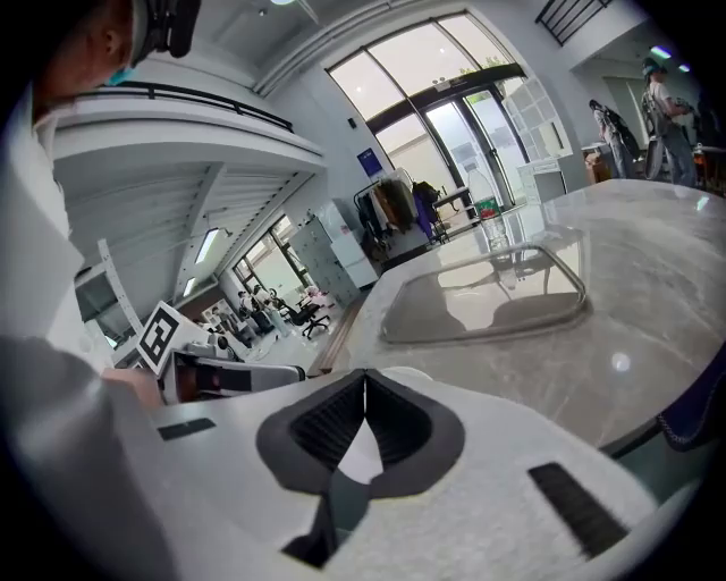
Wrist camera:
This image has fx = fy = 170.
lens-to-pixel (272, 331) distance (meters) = 4.17
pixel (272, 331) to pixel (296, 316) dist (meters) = 1.94
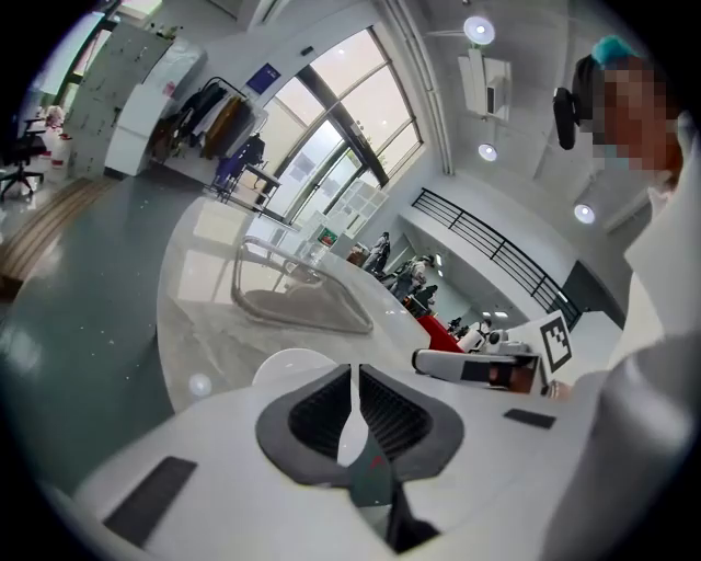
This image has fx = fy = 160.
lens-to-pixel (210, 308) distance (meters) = 0.17
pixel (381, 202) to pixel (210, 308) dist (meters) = 3.36
